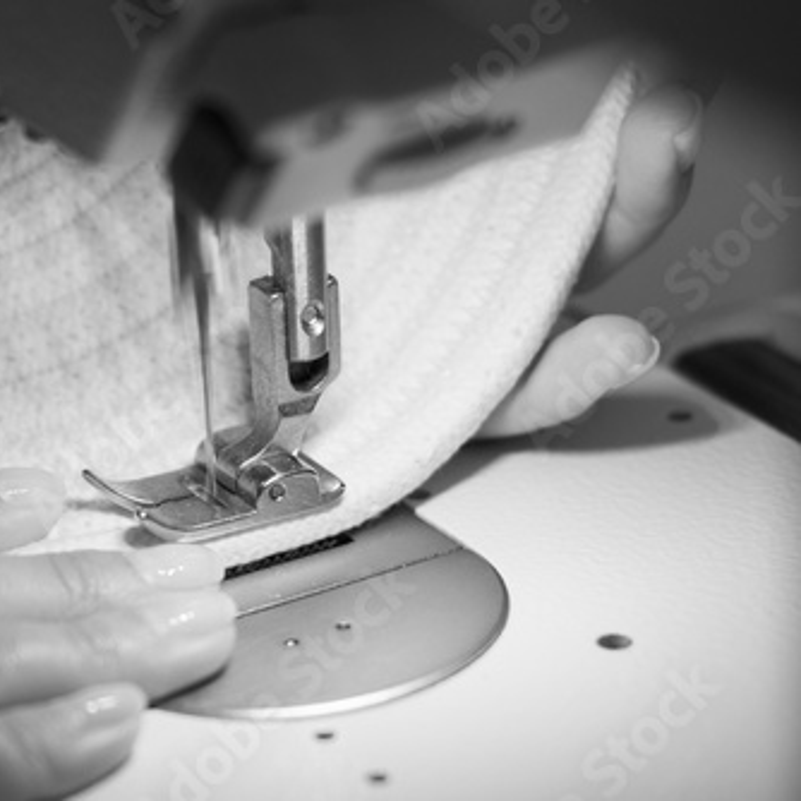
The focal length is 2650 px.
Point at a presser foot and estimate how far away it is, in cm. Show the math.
Location: (226, 504)
Edge pixels: (89, 483), (344, 485)
Span in the image = sqrt((344 - 89)^2 + (485 - 483)^2) = 255 px
Actual span ≈ 3.0 cm
Depth = focal length * actual span / span in the image = 2650 * 3.0 / 255 = 31.2 cm
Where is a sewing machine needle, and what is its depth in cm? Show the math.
Location: (202, 296)
Edge pixels: (188, 205), (214, 497)
Span in the image = sqrt((214 - 188)^2 + (497 - 205)^2) = 293 px
Actual span ≈ 3.0 cm
Depth = focal length * actual span / span in the image = 2650 * 3.0 / 293 = 27.1 cm
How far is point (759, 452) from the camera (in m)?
0.34
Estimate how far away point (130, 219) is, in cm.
36.0
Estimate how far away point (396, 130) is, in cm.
23.6
